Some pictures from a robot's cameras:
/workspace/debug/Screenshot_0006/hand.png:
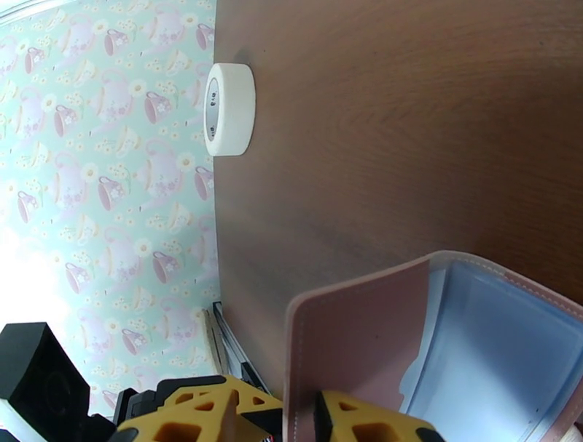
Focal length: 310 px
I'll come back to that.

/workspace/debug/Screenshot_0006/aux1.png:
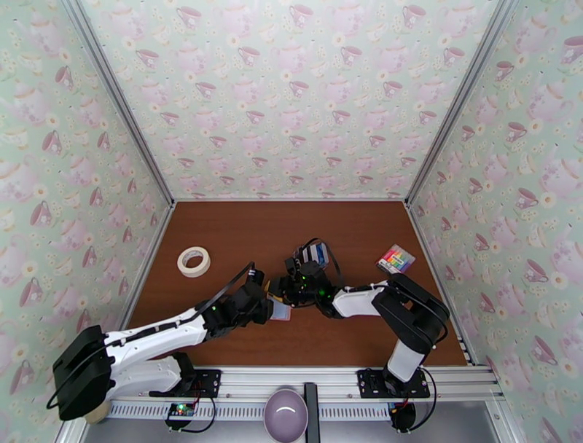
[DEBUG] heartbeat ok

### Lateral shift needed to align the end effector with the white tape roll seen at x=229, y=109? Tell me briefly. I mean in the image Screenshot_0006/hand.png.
60 millimetres to the left or so.

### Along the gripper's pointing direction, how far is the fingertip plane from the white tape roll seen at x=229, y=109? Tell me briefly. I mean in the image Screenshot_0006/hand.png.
The white tape roll seen at x=229, y=109: 261 millimetres.

